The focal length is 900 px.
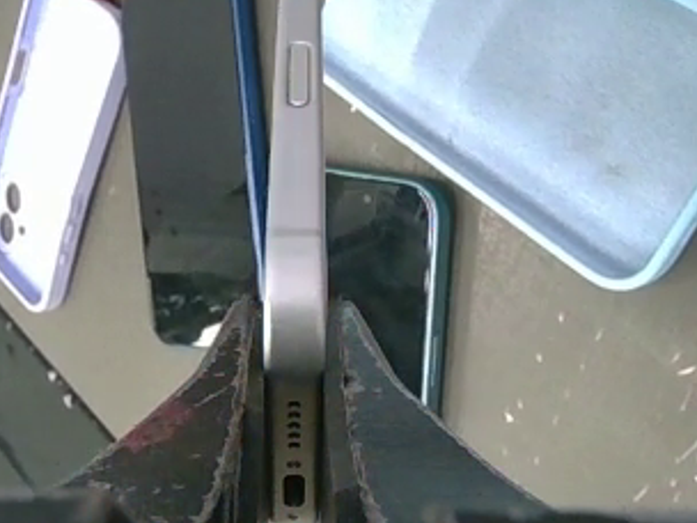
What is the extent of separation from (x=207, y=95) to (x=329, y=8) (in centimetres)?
6.2

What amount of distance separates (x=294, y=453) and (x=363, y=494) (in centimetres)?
2.6

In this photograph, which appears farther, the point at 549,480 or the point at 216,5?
the point at 216,5

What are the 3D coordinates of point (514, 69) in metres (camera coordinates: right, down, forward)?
(0.048, -0.056, 0.258)

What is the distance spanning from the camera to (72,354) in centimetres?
42.7

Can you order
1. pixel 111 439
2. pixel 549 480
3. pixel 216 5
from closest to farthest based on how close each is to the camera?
pixel 549 480 < pixel 216 5 < pixel 111 439

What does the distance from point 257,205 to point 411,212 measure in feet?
0.230

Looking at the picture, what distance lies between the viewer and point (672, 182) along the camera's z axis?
232 mm

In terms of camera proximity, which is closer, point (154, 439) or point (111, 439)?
point (154, 439)

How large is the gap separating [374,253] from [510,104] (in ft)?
0.212

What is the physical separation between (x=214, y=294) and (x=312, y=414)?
25.1 cm

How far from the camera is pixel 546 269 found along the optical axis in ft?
0.859

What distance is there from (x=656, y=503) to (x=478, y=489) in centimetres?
19.0

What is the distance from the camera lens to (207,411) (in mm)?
97

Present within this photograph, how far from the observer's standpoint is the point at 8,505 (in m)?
0.035

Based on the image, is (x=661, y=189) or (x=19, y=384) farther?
(x=19, y=384)

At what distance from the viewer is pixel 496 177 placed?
26.6 centimetres

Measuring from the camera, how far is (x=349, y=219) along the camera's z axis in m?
0.294

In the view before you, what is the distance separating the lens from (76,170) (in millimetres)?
391

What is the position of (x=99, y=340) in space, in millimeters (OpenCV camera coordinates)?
(-114, 36, 412)

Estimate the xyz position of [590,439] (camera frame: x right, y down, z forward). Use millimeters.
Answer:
(68, 50, 258)

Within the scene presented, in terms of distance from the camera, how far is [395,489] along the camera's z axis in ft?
0.253

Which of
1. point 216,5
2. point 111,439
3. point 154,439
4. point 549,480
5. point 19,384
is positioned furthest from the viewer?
point 19,384
